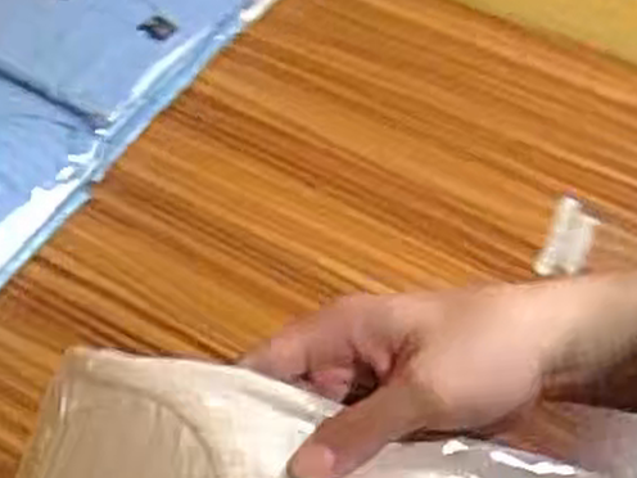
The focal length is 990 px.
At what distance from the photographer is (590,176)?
0.773 metres

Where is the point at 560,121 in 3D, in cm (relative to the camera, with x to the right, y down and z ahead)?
(19.1, -9.4, 80.9)

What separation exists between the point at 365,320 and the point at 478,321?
0.047 m

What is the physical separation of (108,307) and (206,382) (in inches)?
9.97

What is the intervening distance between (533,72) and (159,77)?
321 mm

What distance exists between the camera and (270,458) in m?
0.413

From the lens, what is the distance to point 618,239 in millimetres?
736

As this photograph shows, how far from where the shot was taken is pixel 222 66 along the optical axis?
80.4cm

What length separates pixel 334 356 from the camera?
1.422ft

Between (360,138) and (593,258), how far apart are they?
0.192 meters

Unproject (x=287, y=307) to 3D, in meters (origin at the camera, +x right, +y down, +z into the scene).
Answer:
(-0.023, 0.046, 0.675)

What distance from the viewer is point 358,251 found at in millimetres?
711

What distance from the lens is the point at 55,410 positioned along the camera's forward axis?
420mm

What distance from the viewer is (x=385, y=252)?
713 mm

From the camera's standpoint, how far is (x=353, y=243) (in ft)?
2.341

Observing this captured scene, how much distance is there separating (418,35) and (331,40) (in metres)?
0.074

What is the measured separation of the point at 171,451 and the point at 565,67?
0.569 m

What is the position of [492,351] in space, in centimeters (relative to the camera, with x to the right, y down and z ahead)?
(7.1, 4.7, 42.4)
